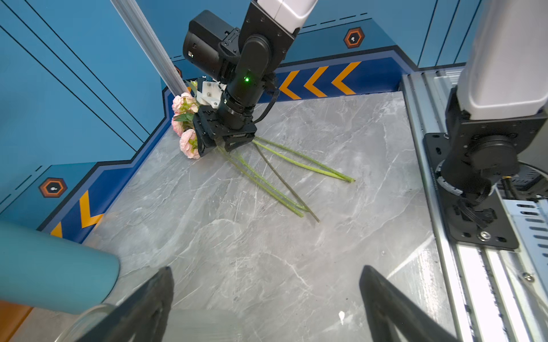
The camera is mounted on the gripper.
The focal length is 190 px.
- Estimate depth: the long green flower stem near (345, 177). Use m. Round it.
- 0.37 m
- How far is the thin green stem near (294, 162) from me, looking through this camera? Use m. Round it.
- 0.43 m
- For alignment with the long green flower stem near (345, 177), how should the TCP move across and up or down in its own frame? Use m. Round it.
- right: 0.15 m, then down: 0.09 m
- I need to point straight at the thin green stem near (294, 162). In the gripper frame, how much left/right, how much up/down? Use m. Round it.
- right: 0.06 m, then down: 0.09 m
